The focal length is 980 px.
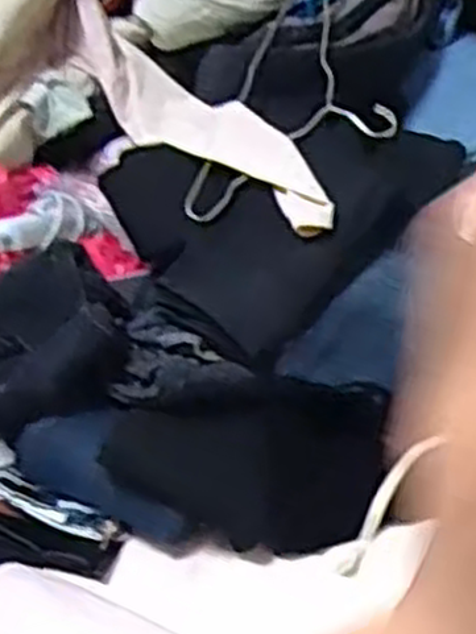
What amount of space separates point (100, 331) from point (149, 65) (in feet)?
1.38

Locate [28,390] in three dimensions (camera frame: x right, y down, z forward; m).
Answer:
(-0.234, 0.084, 1.105)

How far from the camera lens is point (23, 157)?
1426mm

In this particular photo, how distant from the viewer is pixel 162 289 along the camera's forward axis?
116.3cm

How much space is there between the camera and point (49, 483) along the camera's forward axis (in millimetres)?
1154

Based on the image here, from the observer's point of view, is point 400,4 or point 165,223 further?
point 400,4

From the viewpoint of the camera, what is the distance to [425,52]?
4.844 feet

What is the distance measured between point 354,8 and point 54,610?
34.55 inches

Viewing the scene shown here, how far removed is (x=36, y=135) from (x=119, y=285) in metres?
0.27

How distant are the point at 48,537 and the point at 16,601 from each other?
0.10m

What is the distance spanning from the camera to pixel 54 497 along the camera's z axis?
115.0cm

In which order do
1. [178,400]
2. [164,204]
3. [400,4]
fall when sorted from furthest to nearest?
[400,4] → [164,204] → [178,400]

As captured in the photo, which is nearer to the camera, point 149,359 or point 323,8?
point 149,359

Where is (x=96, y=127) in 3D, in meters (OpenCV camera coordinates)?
(-0.196, -0.262, 1.412)

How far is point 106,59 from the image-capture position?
137.3 cm

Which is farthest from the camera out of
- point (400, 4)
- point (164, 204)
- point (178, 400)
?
point (400, 4)

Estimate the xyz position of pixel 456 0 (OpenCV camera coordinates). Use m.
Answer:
(0.331, -0.473, 1.515)

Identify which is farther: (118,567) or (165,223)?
(165,223)

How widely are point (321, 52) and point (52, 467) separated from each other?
0.64 m

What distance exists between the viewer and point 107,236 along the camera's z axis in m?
1.39

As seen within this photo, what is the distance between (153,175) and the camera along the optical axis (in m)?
1.28

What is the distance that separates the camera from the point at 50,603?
1.06 metres

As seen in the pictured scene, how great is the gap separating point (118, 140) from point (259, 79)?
0.685 ft
